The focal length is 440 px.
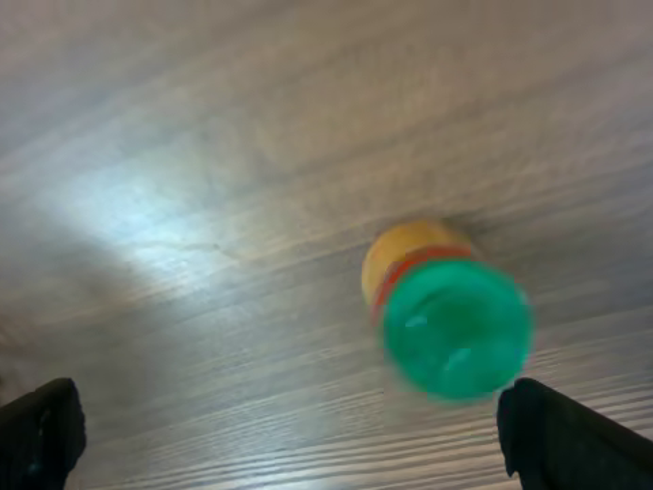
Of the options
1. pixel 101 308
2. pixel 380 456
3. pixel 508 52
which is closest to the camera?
pixel 508 52

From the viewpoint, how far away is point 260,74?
28.2cm

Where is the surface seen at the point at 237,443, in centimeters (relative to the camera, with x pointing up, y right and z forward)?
(-13.7, -6.2, 30.1)

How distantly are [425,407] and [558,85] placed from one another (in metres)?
0.21

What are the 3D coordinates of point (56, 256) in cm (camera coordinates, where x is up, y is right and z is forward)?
(-0.9, -19.9, 31.1)

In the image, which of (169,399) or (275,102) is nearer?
(275,102)

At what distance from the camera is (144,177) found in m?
0.30

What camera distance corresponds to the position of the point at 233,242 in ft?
0.96

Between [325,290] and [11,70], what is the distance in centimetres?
28.0

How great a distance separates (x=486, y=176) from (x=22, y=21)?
0.34 metres

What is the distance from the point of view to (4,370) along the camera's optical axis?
324mm

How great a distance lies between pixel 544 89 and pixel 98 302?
322mm

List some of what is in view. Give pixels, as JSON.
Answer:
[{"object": "bottle", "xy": [412, 259]}, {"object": "green cap", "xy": [456, 327]}]

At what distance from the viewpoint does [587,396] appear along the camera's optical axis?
0.27 metres

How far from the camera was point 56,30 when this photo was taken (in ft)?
0.98

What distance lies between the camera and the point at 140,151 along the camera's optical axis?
29.7 centimetres

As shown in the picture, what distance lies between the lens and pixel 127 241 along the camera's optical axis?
0.992 feet

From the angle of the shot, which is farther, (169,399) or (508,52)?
(169,399)
